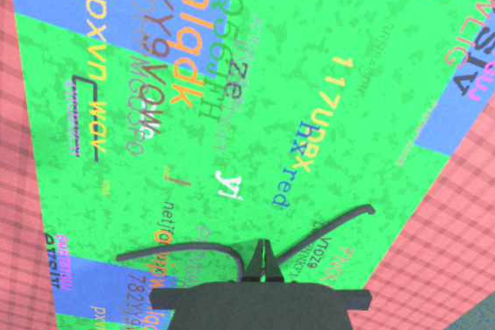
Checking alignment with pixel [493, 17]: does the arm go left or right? right
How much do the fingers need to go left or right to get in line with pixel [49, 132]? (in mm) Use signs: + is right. -132
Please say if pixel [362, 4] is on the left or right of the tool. right
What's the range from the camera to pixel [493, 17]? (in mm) 110
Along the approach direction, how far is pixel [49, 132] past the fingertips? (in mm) 5
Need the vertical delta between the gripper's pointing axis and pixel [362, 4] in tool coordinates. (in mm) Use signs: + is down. -151
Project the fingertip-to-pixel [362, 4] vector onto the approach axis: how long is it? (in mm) 6
